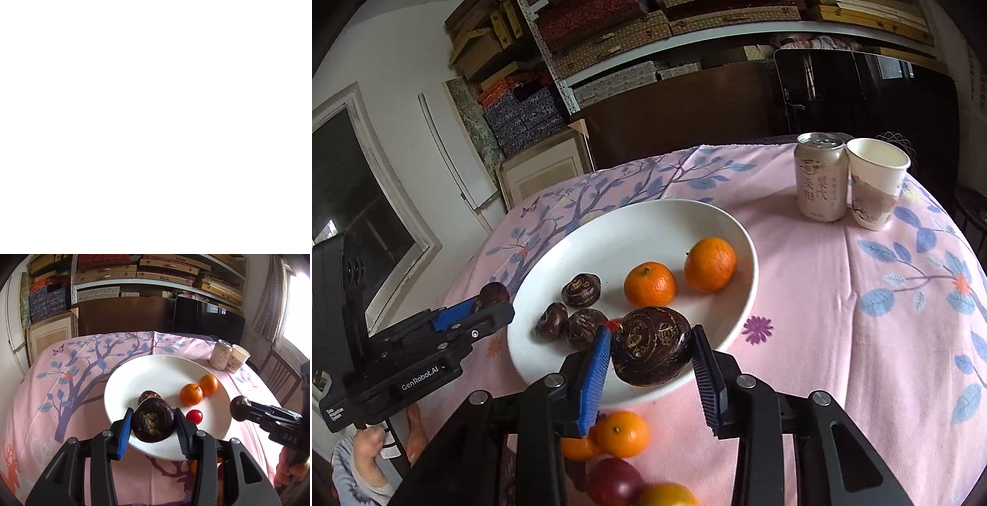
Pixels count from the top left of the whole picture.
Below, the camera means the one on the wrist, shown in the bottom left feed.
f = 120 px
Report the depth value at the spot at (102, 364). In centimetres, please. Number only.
31.4
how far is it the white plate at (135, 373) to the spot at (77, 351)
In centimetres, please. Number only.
24.6
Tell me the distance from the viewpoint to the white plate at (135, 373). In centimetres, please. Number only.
27.4
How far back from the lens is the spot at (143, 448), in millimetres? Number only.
138
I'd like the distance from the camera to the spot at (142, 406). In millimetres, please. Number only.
112
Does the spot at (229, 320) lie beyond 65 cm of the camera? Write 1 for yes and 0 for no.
1
